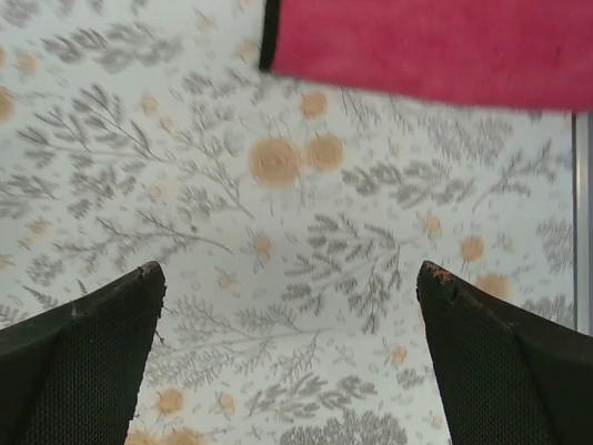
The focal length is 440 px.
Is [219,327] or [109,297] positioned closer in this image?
[109,297]

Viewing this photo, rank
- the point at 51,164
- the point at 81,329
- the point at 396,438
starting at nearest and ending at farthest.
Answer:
the point at 81,329 → the point at 51,164 → the point at 396,438

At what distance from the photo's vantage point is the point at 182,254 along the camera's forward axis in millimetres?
346

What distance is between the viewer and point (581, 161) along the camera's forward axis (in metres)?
0.362

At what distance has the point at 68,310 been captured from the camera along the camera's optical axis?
0.333 ft

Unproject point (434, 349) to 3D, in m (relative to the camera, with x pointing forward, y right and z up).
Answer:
(0.135, 0.043, -0.039)

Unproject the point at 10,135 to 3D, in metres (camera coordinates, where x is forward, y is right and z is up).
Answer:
(0.335, -0.224, 0.068)

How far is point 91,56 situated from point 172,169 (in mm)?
108

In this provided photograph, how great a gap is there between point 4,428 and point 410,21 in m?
0.356

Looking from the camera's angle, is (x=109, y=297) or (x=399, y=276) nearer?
(x=109, y=297)

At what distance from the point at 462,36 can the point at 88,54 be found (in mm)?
294

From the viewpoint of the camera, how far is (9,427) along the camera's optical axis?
0.235 ft

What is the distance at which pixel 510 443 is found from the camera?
88 mm

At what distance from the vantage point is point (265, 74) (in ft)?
1.123

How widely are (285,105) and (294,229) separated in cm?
9.8

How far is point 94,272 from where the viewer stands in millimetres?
344

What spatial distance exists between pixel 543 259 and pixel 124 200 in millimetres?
344

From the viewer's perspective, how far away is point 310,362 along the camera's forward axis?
0.356m

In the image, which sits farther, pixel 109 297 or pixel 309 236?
pixel 309 236

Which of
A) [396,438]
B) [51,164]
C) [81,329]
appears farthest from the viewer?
[396,438]

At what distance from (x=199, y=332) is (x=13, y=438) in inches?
11.16

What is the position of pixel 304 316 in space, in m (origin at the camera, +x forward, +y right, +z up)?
(0.353, 0.007, -0.076)

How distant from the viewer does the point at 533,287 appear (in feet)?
1.185
